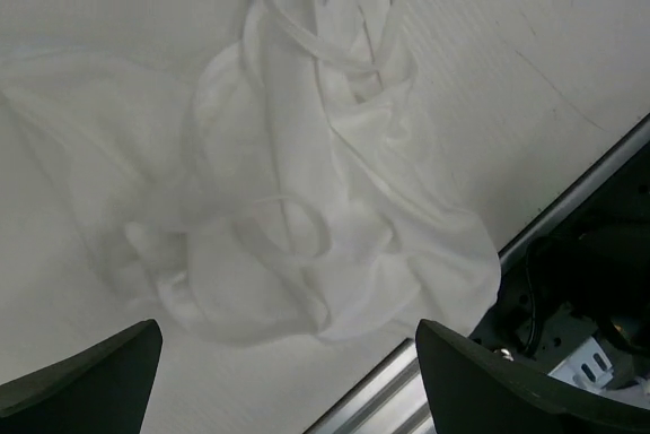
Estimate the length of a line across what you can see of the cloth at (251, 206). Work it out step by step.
True size ≈ 15.6 cm
Opposite edges: (225, 49), (273, 339)
Apparent size = √((273 − 225)² + (339 − 49)²) = 294 px
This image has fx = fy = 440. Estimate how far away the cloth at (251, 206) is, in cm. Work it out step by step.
Distance = focal length × true size ÷ apparent size = 440 × 15.6 ÷ 294 = 23.3 cm
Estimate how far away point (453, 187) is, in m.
0.267
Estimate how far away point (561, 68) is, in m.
0.263
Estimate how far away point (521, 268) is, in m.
0.277
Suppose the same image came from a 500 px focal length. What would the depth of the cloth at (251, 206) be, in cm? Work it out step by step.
Distance = focal length × true size ÷ apparent size = 500 × 15.6 ÷ 294 = 26.5 cm
